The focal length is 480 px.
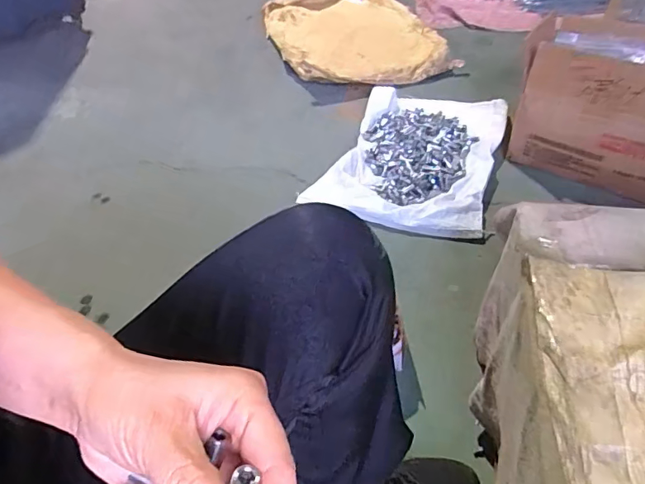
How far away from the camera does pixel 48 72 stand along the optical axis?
1821 mm

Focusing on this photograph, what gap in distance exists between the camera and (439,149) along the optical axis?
111.6 centimetres

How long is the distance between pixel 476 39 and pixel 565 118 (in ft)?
3.16

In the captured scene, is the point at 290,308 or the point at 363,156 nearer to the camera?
the point at 290,308

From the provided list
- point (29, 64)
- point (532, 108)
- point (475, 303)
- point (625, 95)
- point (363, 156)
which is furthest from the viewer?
point (29, 64)

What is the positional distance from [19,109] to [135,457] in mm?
1958

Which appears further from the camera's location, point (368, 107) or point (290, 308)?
point (368, 107)

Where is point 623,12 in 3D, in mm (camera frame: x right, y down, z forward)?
(765, -583, 1191)

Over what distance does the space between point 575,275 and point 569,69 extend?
0.68m

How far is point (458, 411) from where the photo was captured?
2.267 ft

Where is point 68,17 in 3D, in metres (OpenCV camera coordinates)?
(-0.983, -0.868, 1.898)

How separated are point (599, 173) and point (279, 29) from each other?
1316mm

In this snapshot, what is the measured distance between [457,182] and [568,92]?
0.29 meters

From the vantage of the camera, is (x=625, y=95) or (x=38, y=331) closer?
(x=38, y=331)

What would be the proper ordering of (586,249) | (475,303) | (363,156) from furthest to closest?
(363,156) → (475,303) → (586,249)

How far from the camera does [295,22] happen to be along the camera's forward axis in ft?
6.13

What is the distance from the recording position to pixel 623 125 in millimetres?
945

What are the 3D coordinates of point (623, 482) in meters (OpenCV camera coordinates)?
(0.200, 0.160, 0.312)

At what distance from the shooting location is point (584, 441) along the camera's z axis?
338 millimetres

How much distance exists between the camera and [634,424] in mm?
333

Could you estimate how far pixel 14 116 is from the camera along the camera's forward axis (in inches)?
69.10

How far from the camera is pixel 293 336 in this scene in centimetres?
34.1

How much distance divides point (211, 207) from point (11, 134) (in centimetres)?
90.5
